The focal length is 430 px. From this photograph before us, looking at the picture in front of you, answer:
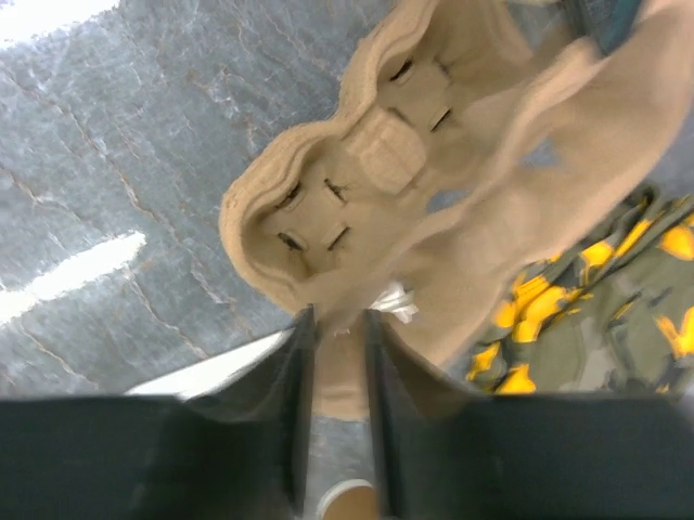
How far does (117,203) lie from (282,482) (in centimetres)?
24.9

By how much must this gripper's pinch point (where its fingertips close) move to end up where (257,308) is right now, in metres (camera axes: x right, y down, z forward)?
(-0.065, 0.015, 0.175)

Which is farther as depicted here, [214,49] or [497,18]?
[214,49]

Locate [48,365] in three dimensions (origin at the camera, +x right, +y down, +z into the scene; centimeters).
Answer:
(-20.2, 7.1, 28.5)

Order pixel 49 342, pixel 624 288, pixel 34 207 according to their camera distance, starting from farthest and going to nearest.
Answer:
pixel 624 288 > pixel 49 342 > pixel 34 207

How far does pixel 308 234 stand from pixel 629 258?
0.328 meters

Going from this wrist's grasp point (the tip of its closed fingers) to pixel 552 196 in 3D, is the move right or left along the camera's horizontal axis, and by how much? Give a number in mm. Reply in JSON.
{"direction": "right", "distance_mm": 96}

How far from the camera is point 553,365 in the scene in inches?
15.91

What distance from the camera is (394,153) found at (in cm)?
24.1

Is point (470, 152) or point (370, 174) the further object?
point (470, 152)

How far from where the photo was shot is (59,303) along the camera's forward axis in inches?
10.91

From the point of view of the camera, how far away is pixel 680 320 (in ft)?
1.437

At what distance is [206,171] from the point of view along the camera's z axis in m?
0.286

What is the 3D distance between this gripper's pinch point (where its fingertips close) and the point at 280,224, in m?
0.134

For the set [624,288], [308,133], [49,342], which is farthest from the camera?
[624,288]

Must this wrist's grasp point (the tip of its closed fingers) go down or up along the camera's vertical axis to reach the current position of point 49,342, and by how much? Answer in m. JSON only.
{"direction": "down", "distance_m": 0.034}

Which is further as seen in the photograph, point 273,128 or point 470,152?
point 273,128

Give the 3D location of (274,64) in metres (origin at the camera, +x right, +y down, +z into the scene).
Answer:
(-0.047, -0.131, 0.282)

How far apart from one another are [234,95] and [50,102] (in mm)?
107

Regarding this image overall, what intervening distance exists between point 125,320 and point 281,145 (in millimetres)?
172

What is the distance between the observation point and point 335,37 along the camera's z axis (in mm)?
290

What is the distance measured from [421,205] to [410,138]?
4.1cm

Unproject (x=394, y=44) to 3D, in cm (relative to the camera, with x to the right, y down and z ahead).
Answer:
(2.6, -11.7, 22.7)

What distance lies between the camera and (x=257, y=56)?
27.7 centimetres

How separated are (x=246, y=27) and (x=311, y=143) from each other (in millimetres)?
109

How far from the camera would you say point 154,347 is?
30.5 centimetres

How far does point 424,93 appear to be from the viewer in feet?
0.926
